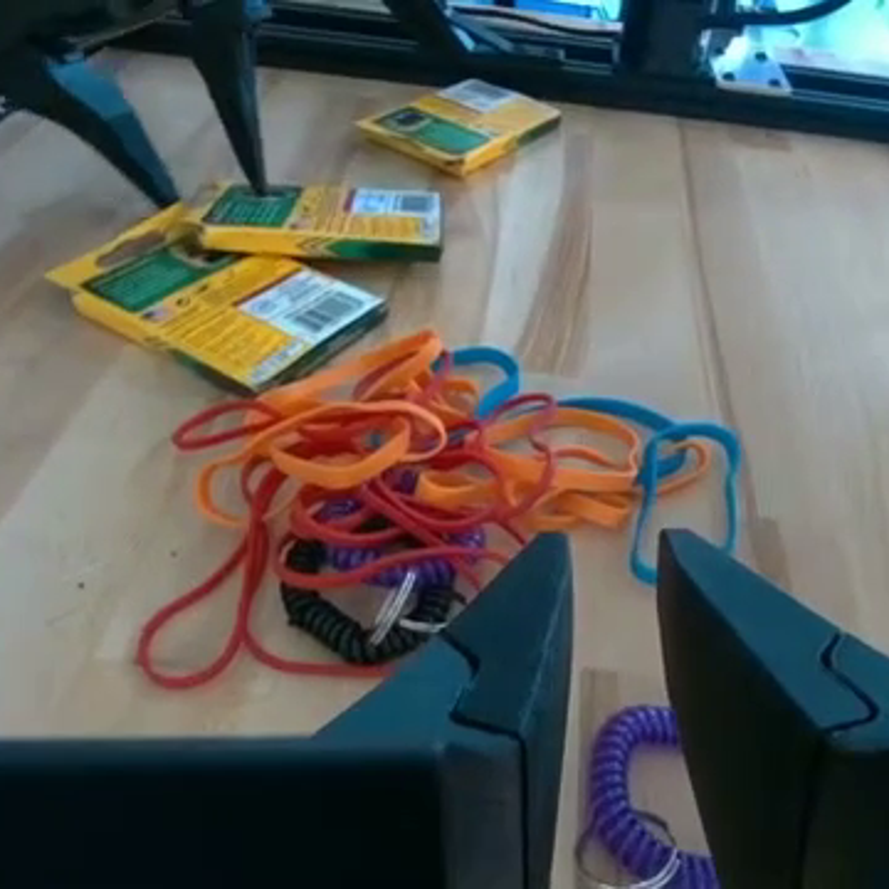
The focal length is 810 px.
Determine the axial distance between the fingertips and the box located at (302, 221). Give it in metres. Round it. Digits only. 0.26
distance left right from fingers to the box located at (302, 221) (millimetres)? left by 119
